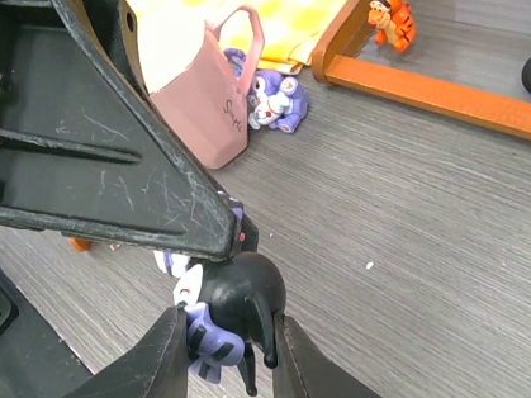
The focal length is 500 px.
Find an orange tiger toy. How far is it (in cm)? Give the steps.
Pixel: (388, 17)
Endpoints: (367, 18), (412, 15)
Span in the image = sqrt((412 - 367)**2 + (18 - 15)**2) = 45 px
Physical span ~ 3.1 cm
Depth = focal length * physical span / span in the image = 500 * 3.1 / 45 = 34.4 cm
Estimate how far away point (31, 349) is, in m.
0.435
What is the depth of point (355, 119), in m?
0.387
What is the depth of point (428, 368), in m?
0.298
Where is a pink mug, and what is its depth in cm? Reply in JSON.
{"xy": [197, 93], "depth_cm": 33.9}
